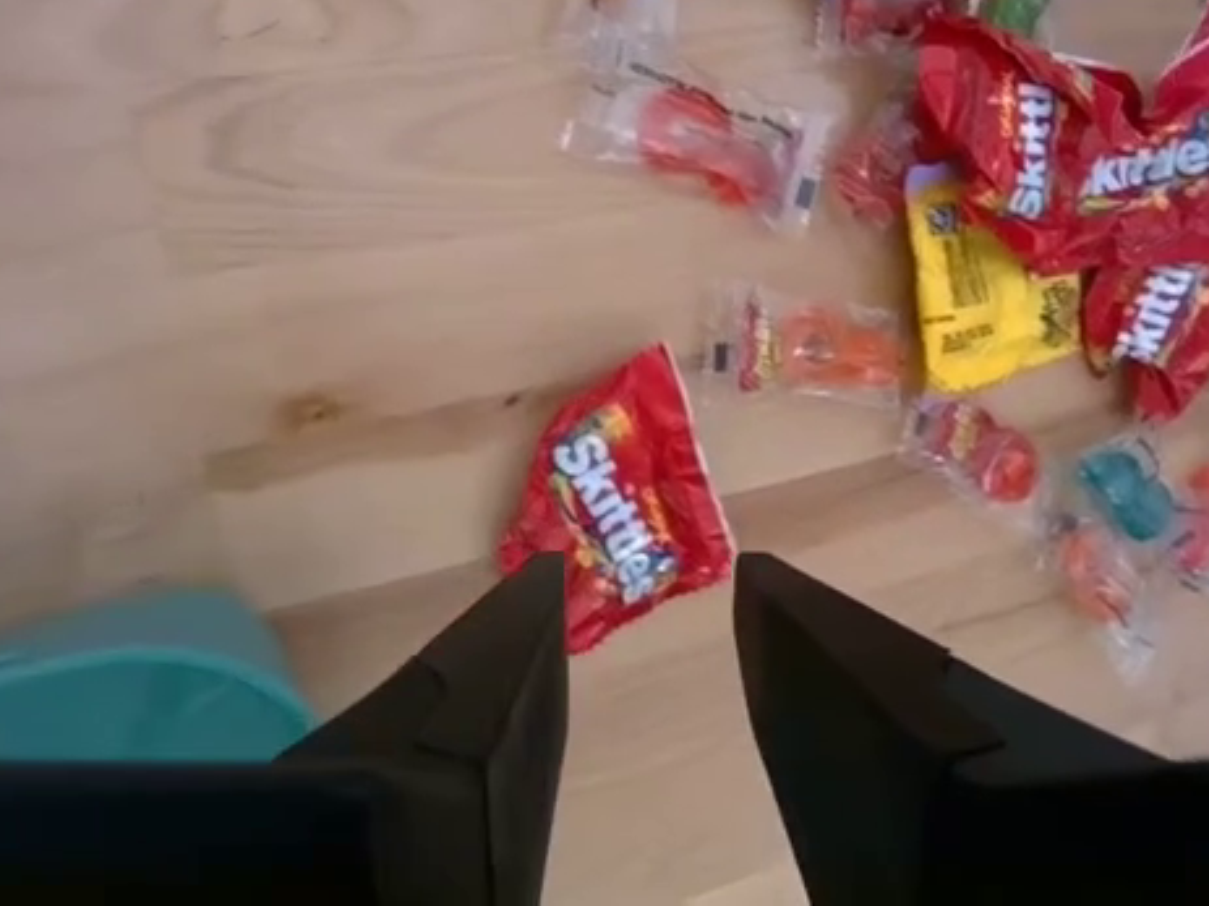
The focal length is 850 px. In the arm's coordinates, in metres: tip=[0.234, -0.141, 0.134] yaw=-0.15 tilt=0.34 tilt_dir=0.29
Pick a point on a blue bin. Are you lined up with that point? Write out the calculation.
Blue bin: pixel (142, 682)
Going straight down, the gripper lands at: (454, 412)
Error right in the picture ≈ -0.091 m
Error up in the picture ≈ -0.072 m
Picture right, in the arm's axes = (cos(yaw), sin(yaw)) = (cos(-0.15), sin(-0.15)) = (0.989, -0.149)
Picture up, in the arm's axes = (-sin(yaw), cos(yaw)) = (0.149, 0.989)
Move = error right · picture right + error up · picture up = -0.091 · (0.989, -0.149) + (-0.072) · (0.149, 0.989) = (-0.101, -0.058) m
Goal = tip + move = (0.234, -0.141) + (-0.101, -0.058) = (0.133, -0.199) m
Distance to move = √((-0.101)² + (-0.058)²) = 0.116 m
Lined up (within 0.02 m)? 0.116 ≥ 0.02, so no
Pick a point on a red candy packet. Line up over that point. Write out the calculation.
Red candy packet: pixel (620, 505)
Going straight down, the gripper lands at: (454, 412)
Error right in the picture ≈ 0.046 m
Error up in the picture ≈ -0.028 m
Picture right, in the arm's axes = (cos(yaw), sin(yaw)) = (cos(-0.15), sin(-0.15)) = (0.989, -0.149)
Picture up, in the arm's axes = (-sin(yaw), cos(yaw)) = (0.149, 0.989)
Move = error right · picture right + error up · picture up = 0.046 · (0.989, -0.149) + (-0.028) · (0.149, 0.989) = (0.041, -0.035) m
Goal = tip + move = (0.234, -0.141) + (0.041, -0.035) = (0.275, -0.176) m
Distance to move = √(0.041² + (-0.035)²) = 0.054 m
Lined up already (within 0.02 m)? 0.054 ≥ 0.02, so no
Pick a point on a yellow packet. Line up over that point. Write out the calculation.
Yellow packet: pixel (996, 309)
Going straight down, the gripper lands at: (454, 412)
Error right in the picture ≈ 0.174 m
Error up in the picture ≈ 0.027 m
Picture right, in the arm's axes = (cos(yaw), sin(yaw)) = (cos(-0.15), sin(-0.15)) = (0.989, -0.149)
Picture up, in the arm's axes = (-sin(yaw), cos(yaw)) = (0.149, 0.989)
Move = error right · picture right + error up · picture up = 0.174 · (0.989, -0.149) + 0.027 · (0.149, 0.989) = (0.176, 0.001) m
Goal = tip + move = (0.234, -0.141) + (0.176, 0.001) = (0.410, -0.140) m
Distance to move = √(0.176² + 0.001²) = 0.176 m
Lined up already (within 0.02 m)? 0.176 ≥ 0.02, so no
